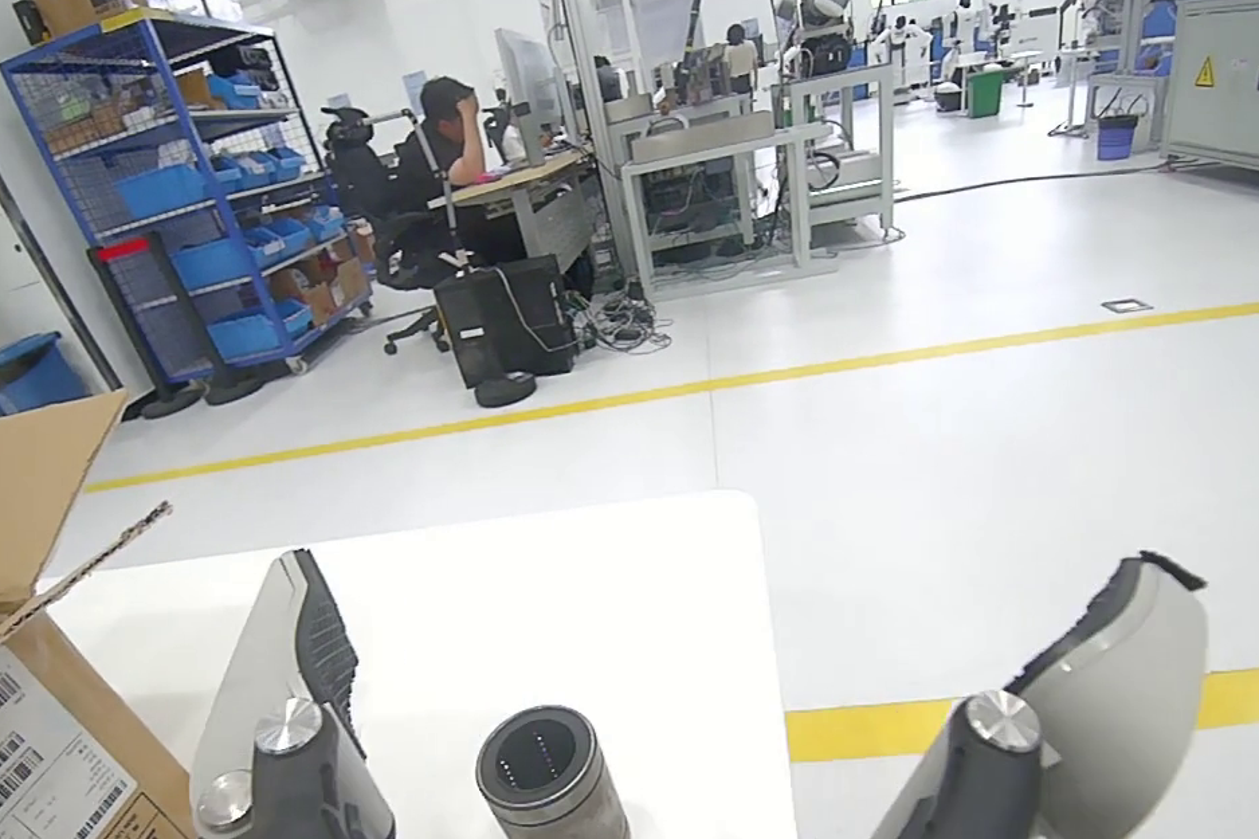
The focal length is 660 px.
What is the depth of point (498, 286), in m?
2.60
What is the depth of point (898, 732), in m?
1.01
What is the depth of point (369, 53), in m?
5.17
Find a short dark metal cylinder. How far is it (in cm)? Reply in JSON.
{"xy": [553, 799], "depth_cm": 25.1}
